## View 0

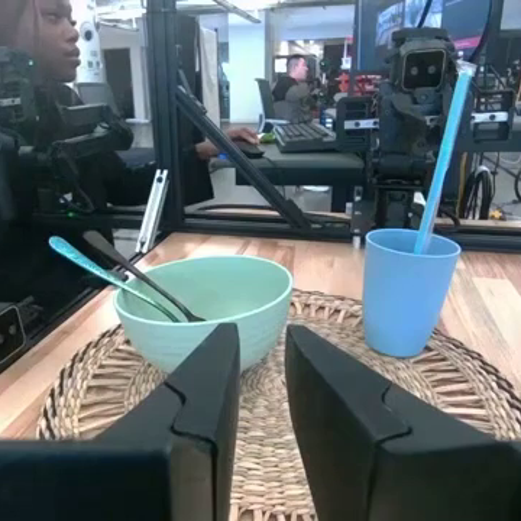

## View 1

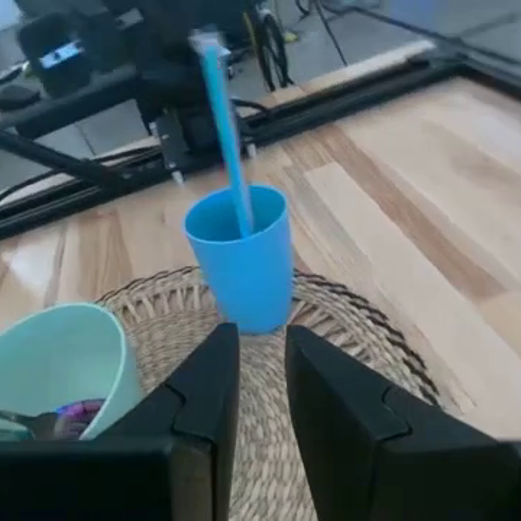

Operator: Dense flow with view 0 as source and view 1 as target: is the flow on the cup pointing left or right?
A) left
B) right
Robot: A
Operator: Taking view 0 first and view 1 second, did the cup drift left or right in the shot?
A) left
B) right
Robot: A
